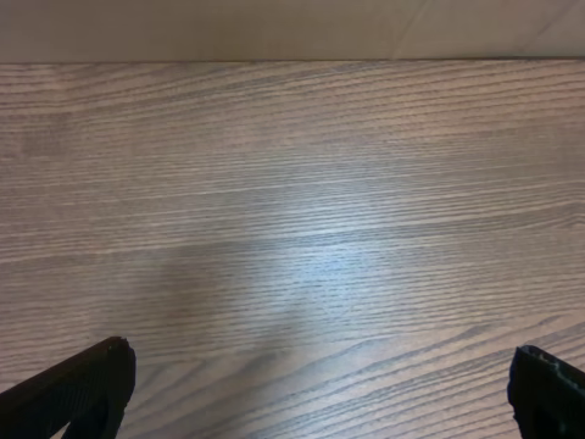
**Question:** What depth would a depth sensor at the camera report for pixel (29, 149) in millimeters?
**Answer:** 338

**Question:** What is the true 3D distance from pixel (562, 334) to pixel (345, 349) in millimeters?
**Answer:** 201

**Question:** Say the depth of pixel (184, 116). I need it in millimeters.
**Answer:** 352

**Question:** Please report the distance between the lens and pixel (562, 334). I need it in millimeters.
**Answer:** 337

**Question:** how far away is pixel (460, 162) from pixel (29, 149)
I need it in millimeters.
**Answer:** 372

